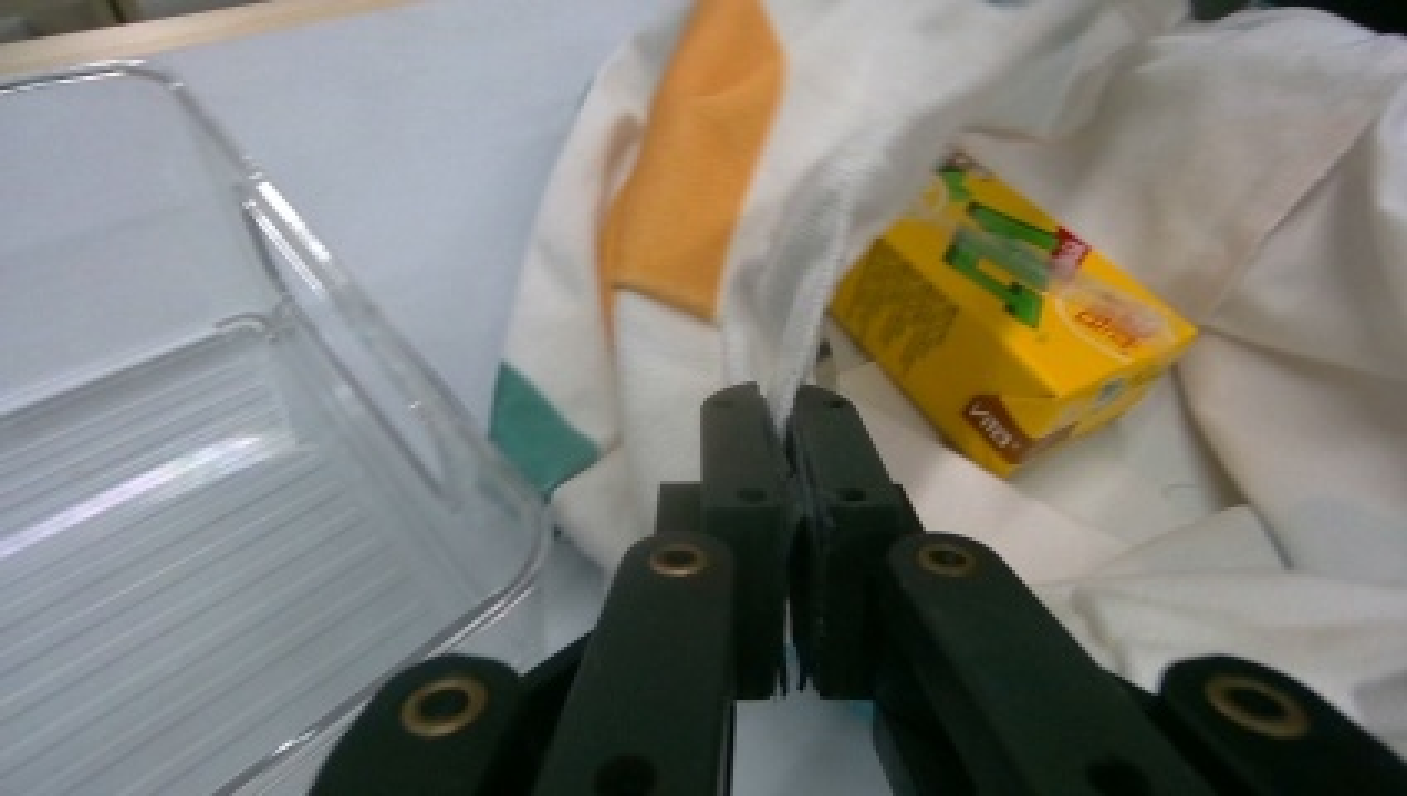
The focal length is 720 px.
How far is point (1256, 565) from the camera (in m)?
0.18
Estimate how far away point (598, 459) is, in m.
0.16
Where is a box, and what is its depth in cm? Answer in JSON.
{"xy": [1017, 336], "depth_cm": 19.2}
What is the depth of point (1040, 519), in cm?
19.8
